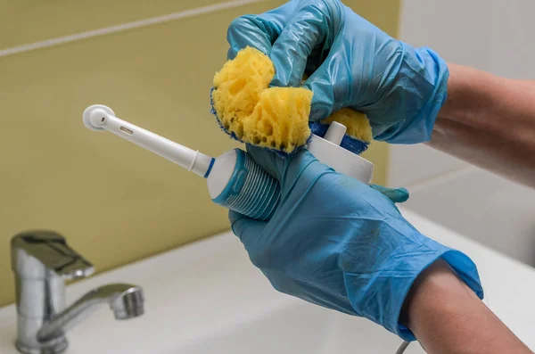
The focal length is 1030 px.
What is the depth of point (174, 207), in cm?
95.2
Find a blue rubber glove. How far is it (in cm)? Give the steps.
Location: (341, 242)
Edges: (231, 211), (481, 297)
Apparent size = sqrt((481 - 231)^2 + (297 - 211)^2) = 264 px
Physical size: about 17.2 cm
Distance from the camera = focal length * physical size / apparent size = 1030 * 17.2 / 264 = 67.1 cm
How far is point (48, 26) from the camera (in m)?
0.813
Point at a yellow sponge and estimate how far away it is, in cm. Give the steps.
Location: (270, 106)
Edges: (213, 83), (366, 144)
Apparent size = sqrt((366 - 213)^2 + (144 - 83)^2) = 165 px
Physical size: about 10.3 cm
Distance from the camera = focal length * physical size / apparent size = 1030 * 10.3 / 165 = 64.3 cm
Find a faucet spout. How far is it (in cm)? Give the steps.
Location: (92, 300)
Edges: (37, 331), (142, 291)
Apparent size = sqrt((142 - 37)^2 + (331 - 291)^2) = 112 px
Physical size: about 8.6 cm
Distance from the camera = focal length * physical size / apparent size = 1030 * 8.6 / 112 = 79.1 cm
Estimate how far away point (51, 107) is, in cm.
83.6
